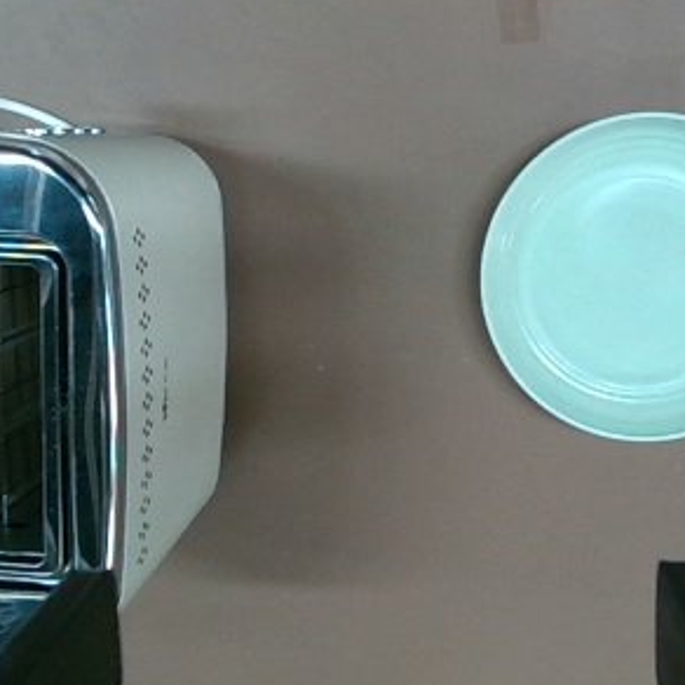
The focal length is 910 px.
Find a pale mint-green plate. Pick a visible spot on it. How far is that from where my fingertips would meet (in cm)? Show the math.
Where the fingertips would meet: pixel (393, 586), depth ≈ 16.4 cm
Pale mint-green plate: pixel (648, 266), depth ≈ 55.5 cm
Ahead = object depth - fingertip depth = 55.5 - 16.4 = 39.1 cm
Right of the fingertips ≈ 13.1 cm
Down from the fingertips ≈ -4.8 cm
Straight-line distance = √(ahead² + right² + down²) = √(39.1² + 13.1² + (-4.8)²) = 41.5 cm
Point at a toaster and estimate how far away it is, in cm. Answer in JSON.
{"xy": [59, 245], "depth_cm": 38.9}
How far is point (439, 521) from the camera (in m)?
0.590
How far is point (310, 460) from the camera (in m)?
0.589
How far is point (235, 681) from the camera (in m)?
0.610
